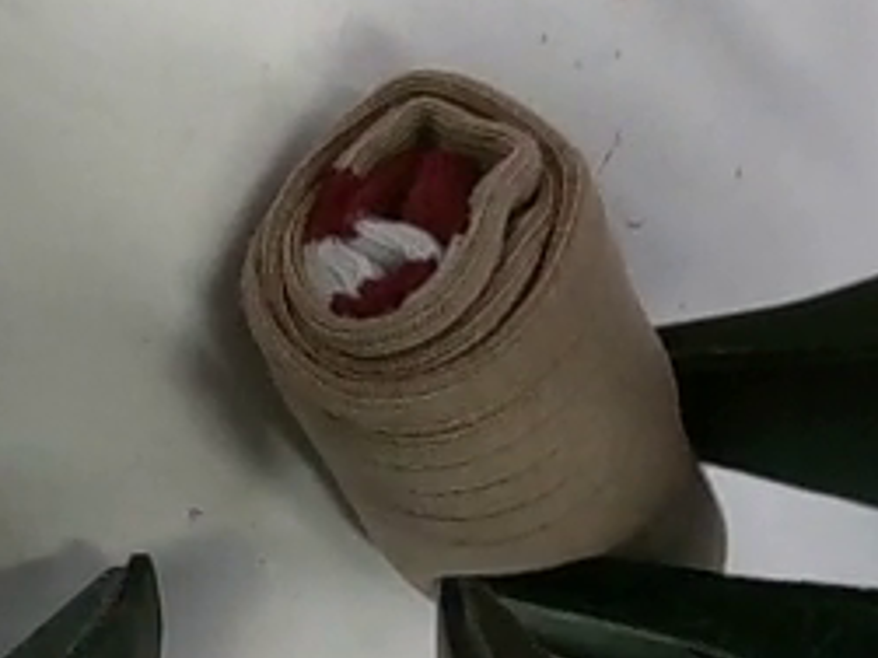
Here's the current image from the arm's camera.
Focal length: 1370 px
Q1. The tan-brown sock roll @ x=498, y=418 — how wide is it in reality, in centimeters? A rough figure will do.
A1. The tan-brown sock roll @ x=498, y=418: about 4 cm.

